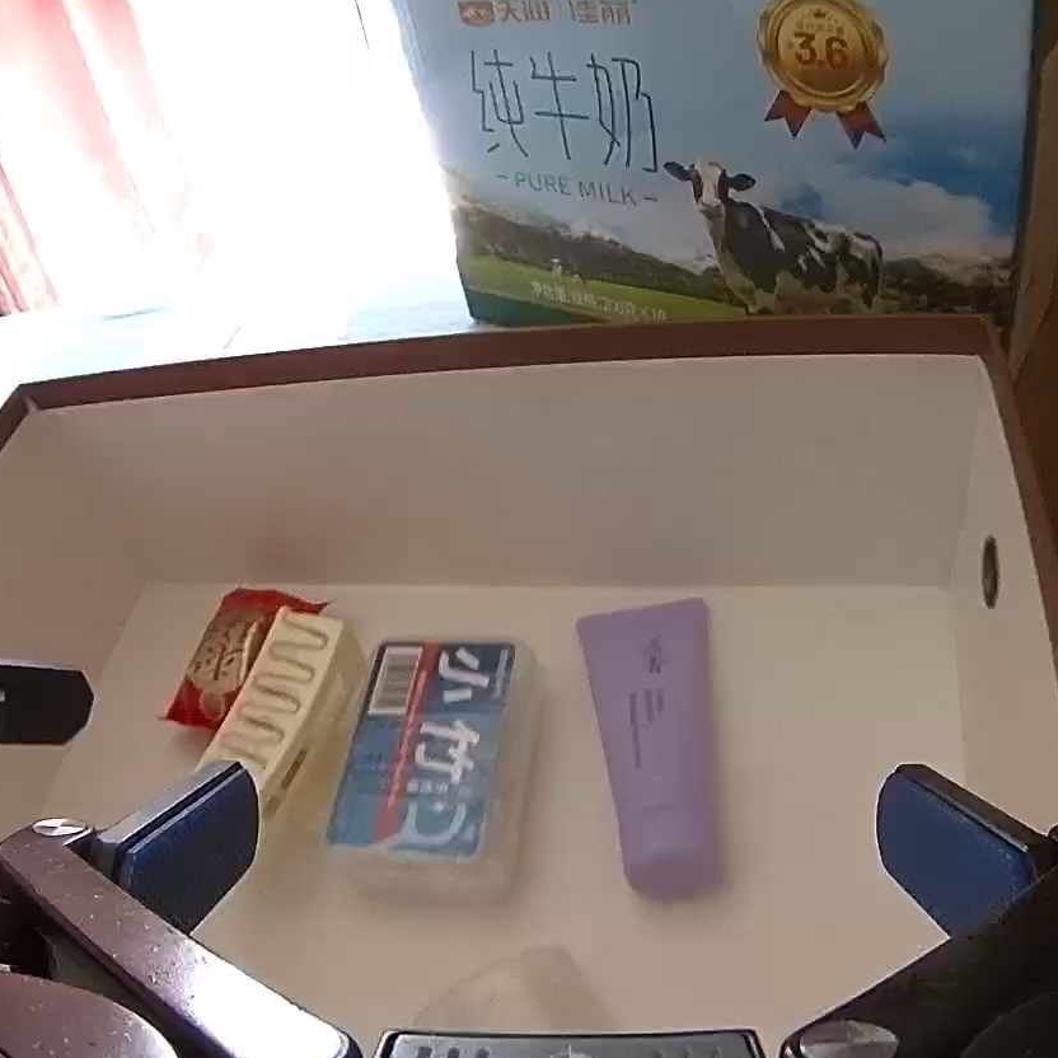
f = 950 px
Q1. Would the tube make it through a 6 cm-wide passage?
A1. yes

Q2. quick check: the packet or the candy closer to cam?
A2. packet

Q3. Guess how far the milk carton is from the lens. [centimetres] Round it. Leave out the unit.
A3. 33

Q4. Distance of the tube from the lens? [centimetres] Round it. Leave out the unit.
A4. 29

